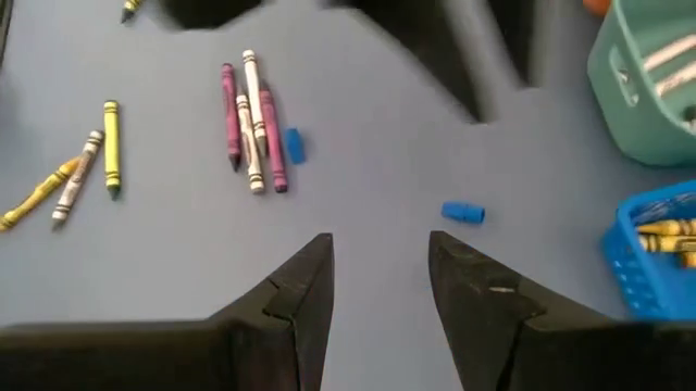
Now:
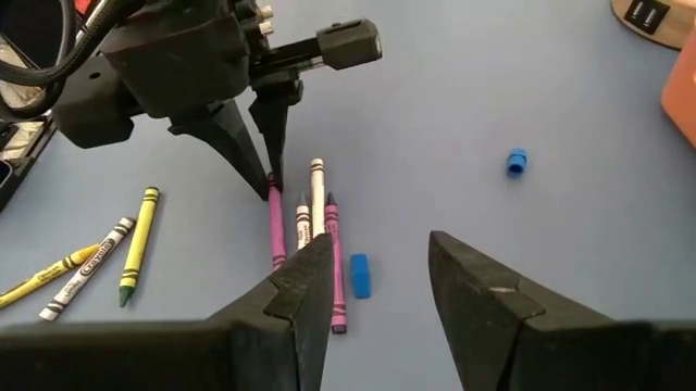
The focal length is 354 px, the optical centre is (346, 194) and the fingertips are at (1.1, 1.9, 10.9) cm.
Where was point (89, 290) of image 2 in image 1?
[84, 194]
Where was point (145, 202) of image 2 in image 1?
[107, 114]
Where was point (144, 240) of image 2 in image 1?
[116, 146]
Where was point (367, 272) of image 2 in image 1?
[299, 141]
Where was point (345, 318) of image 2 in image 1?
[285, 180]
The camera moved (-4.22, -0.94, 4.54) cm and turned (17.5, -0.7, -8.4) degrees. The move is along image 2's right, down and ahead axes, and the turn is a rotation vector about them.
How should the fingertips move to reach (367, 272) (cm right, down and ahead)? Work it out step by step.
In image 1: (299, 141)
Lens distortion: small
Without the rotation = (299, 141) rotated by (-17.5, 0.7, 8.4) degrees = (304, 244)
Disparity in x = 304 − 367 = -63 px
Pixels from centre = 304 − 346 = -42 px
Depth = (focal length × move right − pixels from centre × move ahead) / disparity = (354 × (-4.22) − (-42) × 4.54) / (-63) = (-1493.88 − (-190.68)) / (-63) = -1303.2 / (-63) = 20.7 cm
Right of the camera = (x − centre x) × depth / focal length = (367 − 346) × 20.7 / 354 = 1.2 cm
Down from the camera = (y − centre y) × depth / focal length = (272 − 194) × 20.7 / 354 = 4.6 cm
Offset = (right, down, depth) − fingertips = (1.2, 4.6, 20.7) − (1.1, 1.9, 10.9) = (0.1, 2.7, 9.8) cm
Would closing now pinch that exact spot? no
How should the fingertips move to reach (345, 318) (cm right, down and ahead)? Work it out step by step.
In image 1: (285, 180)
Lens distortion: small
Without the rotation = (285, 180) rotated by (-17.5, 0.7, 8.4) degrees = (282, 281)
Disparity in x = 282 − 345 = -63 px
Pixels from centre = 282 − 346 = -64 px
Depth = (focal length × move right − pixels from centre × move ahead) / disparity = (354 × (-4.22) − (-64) × 4.54) / (-63) = (-1493.88 − (-290.56)) / (-63) = -1203.32 / (-63) = 19.1 cm
Right of the camera = (x − centre x) × depth / focal length = (345 − 346) × 19.1 / 354 = -0.1 cm
Down from the camera = (y − centre y) × depth / focal length = (318 − 194) × 19.1 / 354 = 6.7 cm
Offset = (right, down, depth) − fingertips = (-0.1, 6.7, 19.1) − (1.1, 1.9, 10.9) = (-1.2, 4.8, 8.2) cm
Would closing now pinch that exact spot? no
